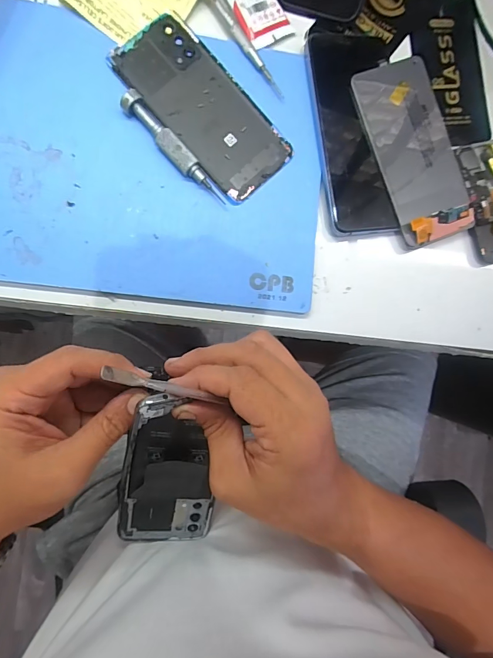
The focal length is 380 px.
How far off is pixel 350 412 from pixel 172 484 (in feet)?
0.973

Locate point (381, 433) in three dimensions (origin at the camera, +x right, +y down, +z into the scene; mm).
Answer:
(178, 138, 501)

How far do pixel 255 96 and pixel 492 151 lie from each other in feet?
0.724

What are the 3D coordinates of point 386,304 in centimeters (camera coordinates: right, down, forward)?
(12.5, -2.2, 33.7)

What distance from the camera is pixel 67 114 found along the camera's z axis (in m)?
0.298

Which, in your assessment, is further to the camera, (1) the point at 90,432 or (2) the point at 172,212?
(2) the point at 172,212

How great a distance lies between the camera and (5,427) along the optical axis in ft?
0.668

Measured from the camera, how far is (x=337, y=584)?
280 mm

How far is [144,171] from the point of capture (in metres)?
0.303

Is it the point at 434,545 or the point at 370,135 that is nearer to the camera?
the point at 434,545

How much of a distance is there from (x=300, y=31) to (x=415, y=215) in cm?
19.2

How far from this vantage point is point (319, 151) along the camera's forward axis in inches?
12.53

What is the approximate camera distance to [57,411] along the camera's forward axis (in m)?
0.242

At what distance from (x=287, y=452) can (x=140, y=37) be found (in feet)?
1.109

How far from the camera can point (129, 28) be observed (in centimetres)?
30.7

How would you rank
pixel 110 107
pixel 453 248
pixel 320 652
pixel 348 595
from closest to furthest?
pixel 320 652, pixel 348 595, pixel 110 107, pixel 453 248

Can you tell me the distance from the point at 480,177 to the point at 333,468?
0.291 metres

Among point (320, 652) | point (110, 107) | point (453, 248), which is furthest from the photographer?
point (453, 248)

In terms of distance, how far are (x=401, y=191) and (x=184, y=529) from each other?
338 mm

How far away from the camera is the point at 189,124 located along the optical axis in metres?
0.308

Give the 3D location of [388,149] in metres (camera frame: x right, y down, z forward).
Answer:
(0.122, -0.154, 0.325)

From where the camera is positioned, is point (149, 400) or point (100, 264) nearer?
point (149, 400)

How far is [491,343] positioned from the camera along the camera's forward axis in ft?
1.143
